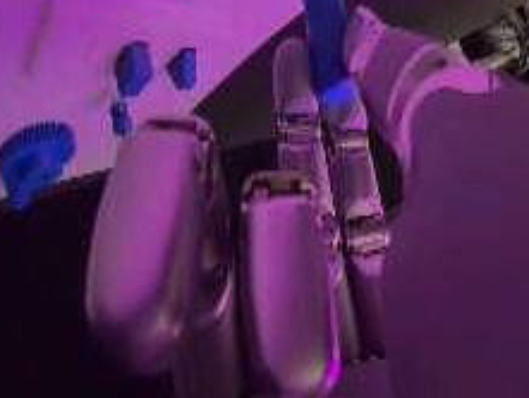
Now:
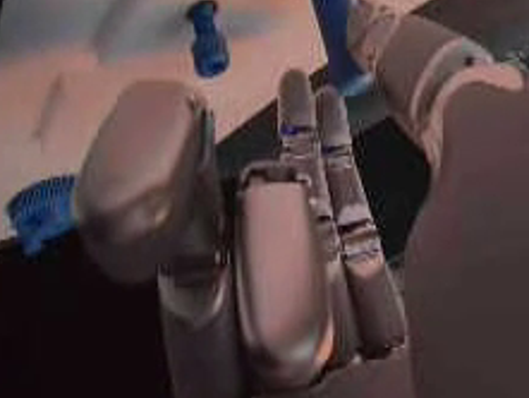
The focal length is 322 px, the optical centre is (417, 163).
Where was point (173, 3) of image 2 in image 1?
out of view
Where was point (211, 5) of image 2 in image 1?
out of view
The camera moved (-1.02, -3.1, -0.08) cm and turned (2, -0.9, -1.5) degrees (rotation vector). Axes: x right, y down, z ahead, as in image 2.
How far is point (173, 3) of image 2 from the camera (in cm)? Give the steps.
In image 1: out of view, so can't triangulate
Depth ≈ 8.7 cm
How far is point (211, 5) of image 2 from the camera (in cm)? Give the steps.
In image 1: out of view, so can't triangulate
Depth ≈ 9.8 cm
